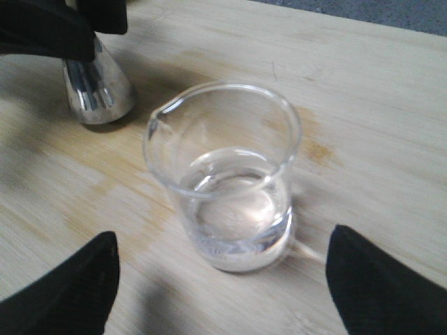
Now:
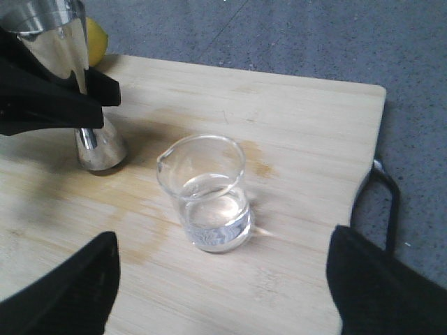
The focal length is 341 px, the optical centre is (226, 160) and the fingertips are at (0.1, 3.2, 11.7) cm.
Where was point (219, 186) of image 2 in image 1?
[249, 169]
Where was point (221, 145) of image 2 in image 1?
[261, 105]
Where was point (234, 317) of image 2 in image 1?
out of view
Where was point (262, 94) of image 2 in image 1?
[332, 45]
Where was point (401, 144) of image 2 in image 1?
out of view
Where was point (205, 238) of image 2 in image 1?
[215, 250]
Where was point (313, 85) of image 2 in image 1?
[407, 40]
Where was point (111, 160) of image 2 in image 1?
[110, 112]
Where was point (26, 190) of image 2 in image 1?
[2, 135]
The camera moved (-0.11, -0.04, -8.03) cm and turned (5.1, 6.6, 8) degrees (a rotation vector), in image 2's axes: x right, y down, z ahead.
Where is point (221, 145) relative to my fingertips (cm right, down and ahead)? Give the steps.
Same point in image 1: (261, 105)
Lens distortion: small
Without the rotation = (261, 105) rotated by (-5.1, -6.6, -8) degrees = (216, 134)
Disparity in y = 134 - 145 = -11 px
Pixels from centre = 134 - 160 = -26 px
Depth = (focal length * move down - pixels from centre * move ahead) / disparity = (341 * (-0.04) - (-26) * (-8.03)) / (-11) = (-13.64 - 208.78) / (-11) = -222.42 / (-11) = 20.2 cm
Right of the camera = (x - centre x) * depth / focal length = (221 - 226) * 20.2 / 341 = -0.3 cm
Down from the camera = (y - centre y) * depth / focal length = (145 - 160) * 20.2 / 341 = -0.9 cm
Offset = (right, down, depth) - fingertips = (-0.3, -0.9, 20.2) - (0.1, 3.2, 11.7) = (-0.4, -4.1, 8.5) cm
Would the fingertips close on that exact spot? no
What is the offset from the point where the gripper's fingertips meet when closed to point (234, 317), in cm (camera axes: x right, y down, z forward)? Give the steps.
Same point in image 1: out of view, so can't triangulate
Depth ≈ 18.6 cm
Right of the camera = (x - centre x) * depth / focal length = (234 - 226) * 18.6 / 341 = 0.4 cm
Down from the camera = (y - centre y) * depth / focal length = (317 - 160) * 18.6 / 341 = 8.6 cm
Offset = (right, down, depth) - fingertips = (0.4, 8.6, 18.6) - (0.1, 3.2, 11.7) = (0.3, 5.4, 6.9) cm
Would the fingertips close on that exact spot? no
